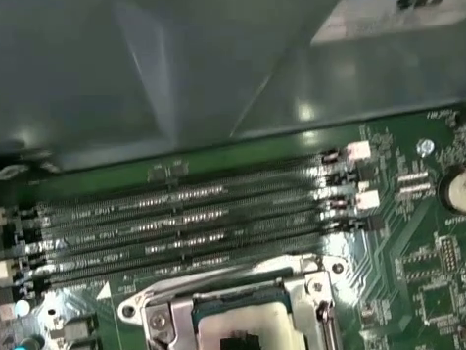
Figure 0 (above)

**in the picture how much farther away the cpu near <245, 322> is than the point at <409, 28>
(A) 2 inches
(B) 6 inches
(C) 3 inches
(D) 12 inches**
(C)

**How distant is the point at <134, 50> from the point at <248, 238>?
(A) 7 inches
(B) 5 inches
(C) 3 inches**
(B)

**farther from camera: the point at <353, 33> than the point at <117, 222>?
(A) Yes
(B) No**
(B)

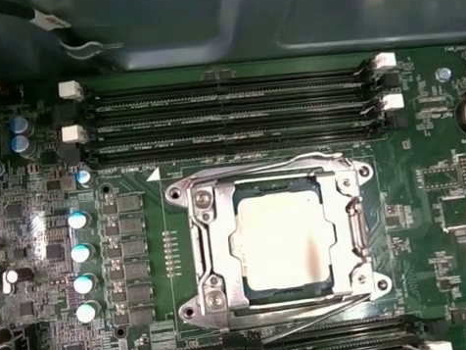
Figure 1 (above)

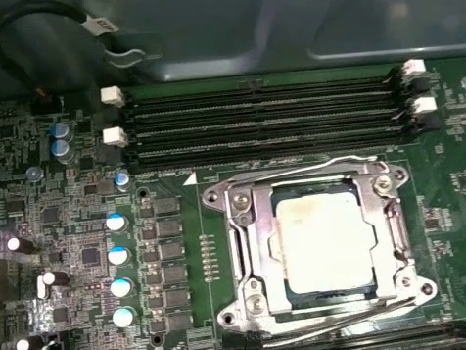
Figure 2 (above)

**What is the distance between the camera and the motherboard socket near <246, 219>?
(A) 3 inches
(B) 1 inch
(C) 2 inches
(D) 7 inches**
(D)

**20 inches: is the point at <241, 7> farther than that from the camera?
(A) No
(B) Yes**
(A)

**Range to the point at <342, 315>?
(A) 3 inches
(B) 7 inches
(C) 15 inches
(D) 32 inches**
(B)

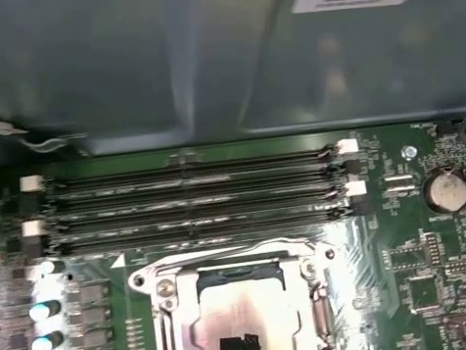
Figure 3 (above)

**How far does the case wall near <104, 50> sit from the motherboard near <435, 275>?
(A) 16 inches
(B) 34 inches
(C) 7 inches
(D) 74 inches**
(C)

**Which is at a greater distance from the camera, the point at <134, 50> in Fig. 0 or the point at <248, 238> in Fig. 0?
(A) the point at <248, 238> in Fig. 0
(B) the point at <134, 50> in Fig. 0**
(A)

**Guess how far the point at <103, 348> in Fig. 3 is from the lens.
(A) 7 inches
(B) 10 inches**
(A)

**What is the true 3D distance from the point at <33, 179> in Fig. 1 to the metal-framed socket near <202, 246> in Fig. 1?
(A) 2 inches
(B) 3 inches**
(B)

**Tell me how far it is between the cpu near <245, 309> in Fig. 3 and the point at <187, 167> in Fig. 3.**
3 inches

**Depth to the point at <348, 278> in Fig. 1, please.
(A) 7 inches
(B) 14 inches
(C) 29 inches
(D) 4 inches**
(A)

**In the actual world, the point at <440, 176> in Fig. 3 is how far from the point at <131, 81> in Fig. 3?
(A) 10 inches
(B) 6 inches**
(B)

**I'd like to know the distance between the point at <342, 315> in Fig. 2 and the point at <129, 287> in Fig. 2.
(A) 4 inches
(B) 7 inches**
(A)

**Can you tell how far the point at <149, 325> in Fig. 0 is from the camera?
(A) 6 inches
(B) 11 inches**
(A)

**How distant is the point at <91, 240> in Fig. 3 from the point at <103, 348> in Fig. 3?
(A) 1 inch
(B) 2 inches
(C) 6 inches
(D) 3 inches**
(B)

